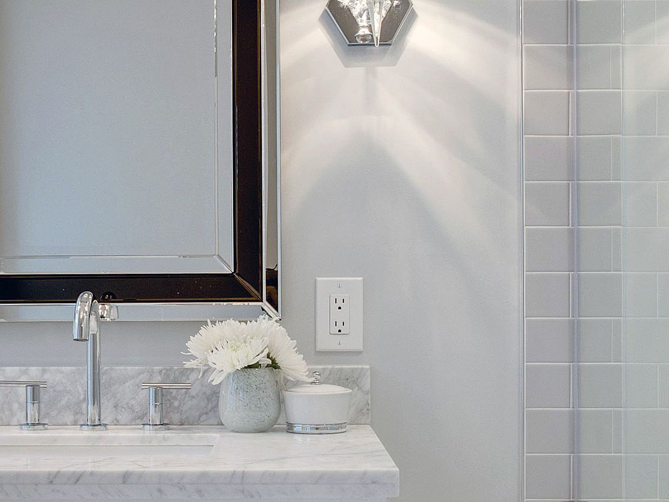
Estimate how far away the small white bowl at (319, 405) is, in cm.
190.5
